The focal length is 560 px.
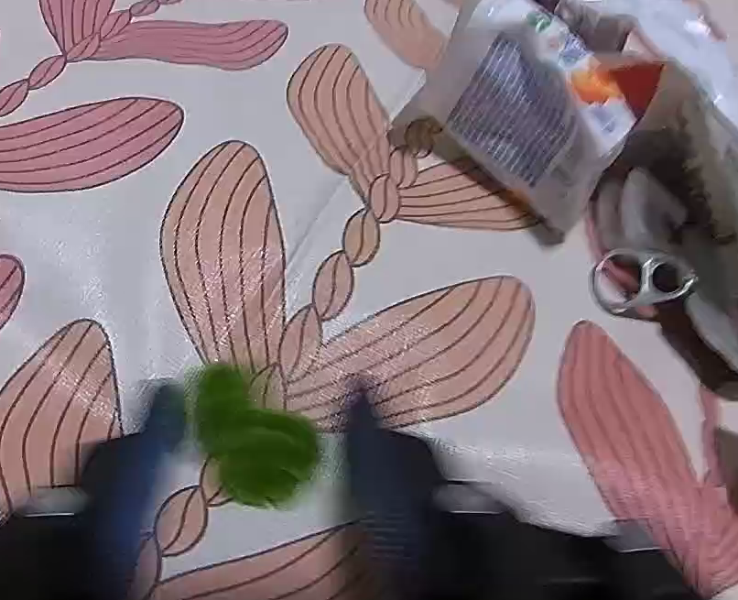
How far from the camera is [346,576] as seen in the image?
10.2 cm

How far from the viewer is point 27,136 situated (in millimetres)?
135

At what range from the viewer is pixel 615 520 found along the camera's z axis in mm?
119

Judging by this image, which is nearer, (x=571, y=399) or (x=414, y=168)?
(x=571, y=399)

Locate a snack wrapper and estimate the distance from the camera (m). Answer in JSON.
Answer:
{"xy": [518, 103], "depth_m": 0.154}

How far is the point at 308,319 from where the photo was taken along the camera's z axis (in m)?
0.132

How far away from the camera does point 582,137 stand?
5.80 inches

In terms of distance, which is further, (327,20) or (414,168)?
(327,20)

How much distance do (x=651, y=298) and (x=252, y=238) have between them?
0.119m

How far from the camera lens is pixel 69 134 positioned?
140 mm

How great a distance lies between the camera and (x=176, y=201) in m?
0.140

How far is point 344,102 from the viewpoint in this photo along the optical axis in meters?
0.178

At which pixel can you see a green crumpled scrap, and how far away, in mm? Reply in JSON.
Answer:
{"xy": [253, 441], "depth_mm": 110}

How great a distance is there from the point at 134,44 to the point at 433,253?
0.399 feet

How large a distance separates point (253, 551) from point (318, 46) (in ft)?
0.546

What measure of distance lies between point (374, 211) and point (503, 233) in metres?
0.039

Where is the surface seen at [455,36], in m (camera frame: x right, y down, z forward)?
(0.028, -0.075, 0.152)

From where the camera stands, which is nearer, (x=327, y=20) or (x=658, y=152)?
(x=658, y=152)

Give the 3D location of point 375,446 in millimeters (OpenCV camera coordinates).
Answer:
(2, 28, 107)
